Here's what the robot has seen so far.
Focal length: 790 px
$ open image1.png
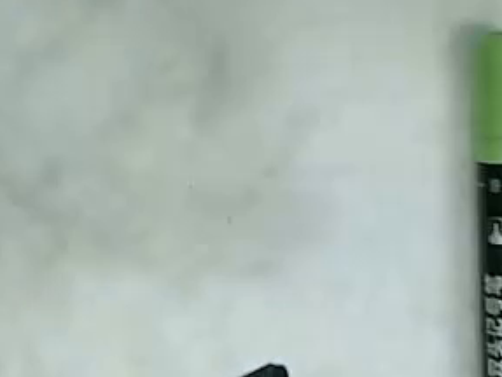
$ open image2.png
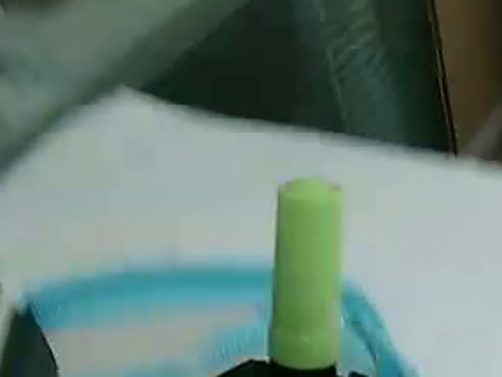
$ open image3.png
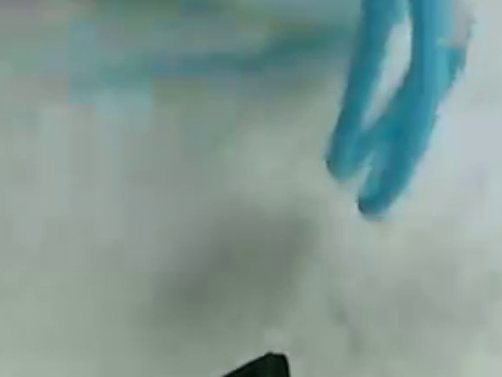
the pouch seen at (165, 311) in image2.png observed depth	54.3 cm
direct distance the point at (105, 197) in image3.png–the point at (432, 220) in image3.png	10.7 cm
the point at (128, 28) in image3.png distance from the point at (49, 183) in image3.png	6.2 cm
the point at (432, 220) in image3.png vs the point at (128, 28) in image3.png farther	the point at (128, 28) in image3.png
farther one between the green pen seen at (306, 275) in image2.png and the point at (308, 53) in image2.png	the point at (308, 53) in image2.png
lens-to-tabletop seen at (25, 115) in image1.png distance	16.4 cm
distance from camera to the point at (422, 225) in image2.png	54.5 cm
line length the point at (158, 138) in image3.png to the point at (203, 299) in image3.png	6.0 cm
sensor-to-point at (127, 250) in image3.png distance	25.2 cm
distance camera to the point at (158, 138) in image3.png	26.6 cm
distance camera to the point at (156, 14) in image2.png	93.0 cm
